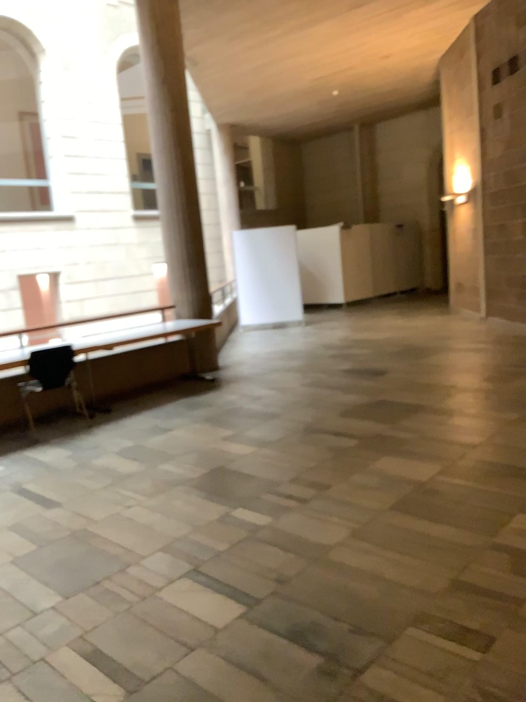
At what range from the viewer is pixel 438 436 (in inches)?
173

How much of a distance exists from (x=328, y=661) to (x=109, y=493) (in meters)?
2.16

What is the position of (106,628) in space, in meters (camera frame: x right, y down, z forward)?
(-0.65, 1.16, 2.45)

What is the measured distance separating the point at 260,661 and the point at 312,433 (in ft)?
8.64

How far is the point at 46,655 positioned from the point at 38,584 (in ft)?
1.93

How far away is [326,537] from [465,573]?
0.72 meters

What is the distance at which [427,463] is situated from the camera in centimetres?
390

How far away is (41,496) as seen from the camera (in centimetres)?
394

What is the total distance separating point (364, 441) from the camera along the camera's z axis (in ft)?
14.5

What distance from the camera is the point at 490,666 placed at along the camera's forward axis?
6.71 ft

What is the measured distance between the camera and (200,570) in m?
2.83

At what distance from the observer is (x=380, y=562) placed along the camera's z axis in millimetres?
2758

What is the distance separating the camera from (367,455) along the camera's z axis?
416 centimetres

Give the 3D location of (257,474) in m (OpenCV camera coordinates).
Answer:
(-0.04, 0.85, 4.00)

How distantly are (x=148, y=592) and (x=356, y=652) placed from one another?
1.01 m

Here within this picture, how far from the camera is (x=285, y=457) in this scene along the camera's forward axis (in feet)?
14.0

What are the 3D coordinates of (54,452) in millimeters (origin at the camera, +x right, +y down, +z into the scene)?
(-1716, 848, 4852)
